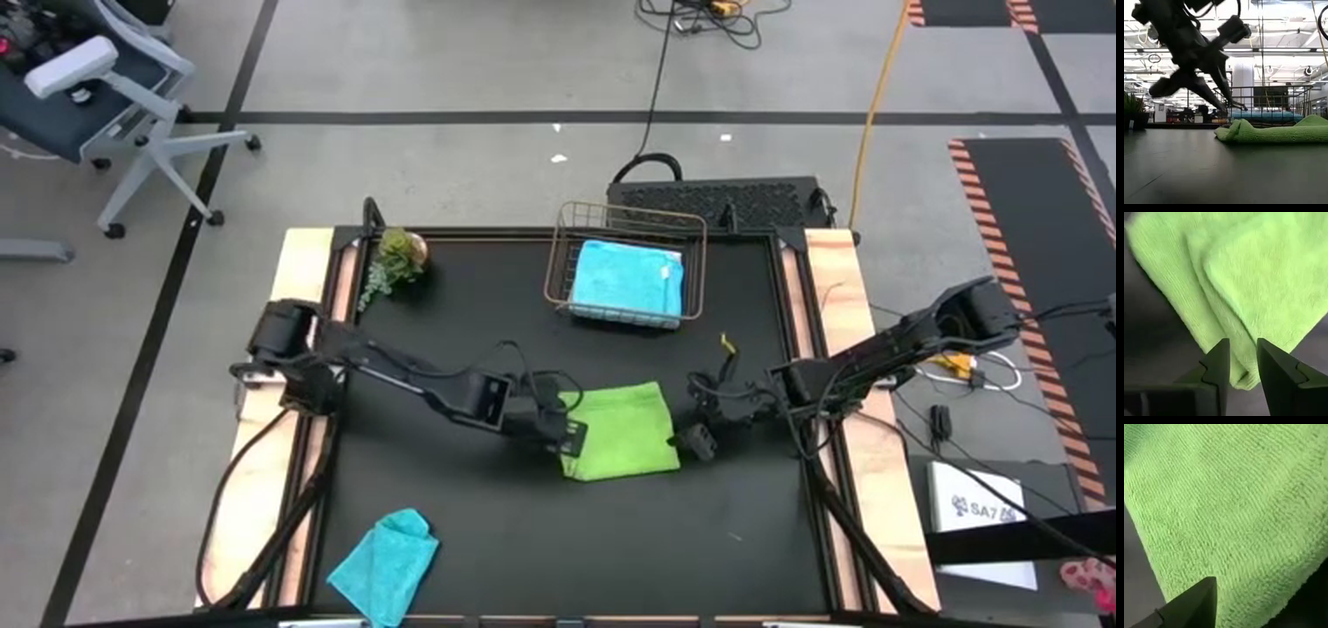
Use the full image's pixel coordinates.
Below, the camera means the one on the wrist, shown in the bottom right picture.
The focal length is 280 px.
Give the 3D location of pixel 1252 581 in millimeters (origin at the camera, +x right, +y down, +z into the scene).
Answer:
(11, 23, 113)

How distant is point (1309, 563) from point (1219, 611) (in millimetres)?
45

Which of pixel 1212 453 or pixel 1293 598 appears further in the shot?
pixel 1212 453

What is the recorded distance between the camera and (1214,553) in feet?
0.445

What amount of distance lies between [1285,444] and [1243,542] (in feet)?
0.154

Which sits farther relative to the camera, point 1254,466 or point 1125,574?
point 1125,574

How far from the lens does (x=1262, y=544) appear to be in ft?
0.382

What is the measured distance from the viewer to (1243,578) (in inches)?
4.61

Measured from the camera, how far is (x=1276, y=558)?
0.108 meters

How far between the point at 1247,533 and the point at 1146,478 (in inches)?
3.92

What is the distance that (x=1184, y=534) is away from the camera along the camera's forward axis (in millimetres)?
154

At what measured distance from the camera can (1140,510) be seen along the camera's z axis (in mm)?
186

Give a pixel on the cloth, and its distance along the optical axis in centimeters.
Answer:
[1252,495], 12.9 centimeters

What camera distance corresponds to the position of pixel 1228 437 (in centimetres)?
14.9

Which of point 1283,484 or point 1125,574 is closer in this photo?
point 1283,484

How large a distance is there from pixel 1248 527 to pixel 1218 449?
5.2 centimetres

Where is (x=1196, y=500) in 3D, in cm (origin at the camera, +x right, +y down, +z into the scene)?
(-1.6, -1.4, 15.5)

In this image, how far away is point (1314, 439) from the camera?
111 mm
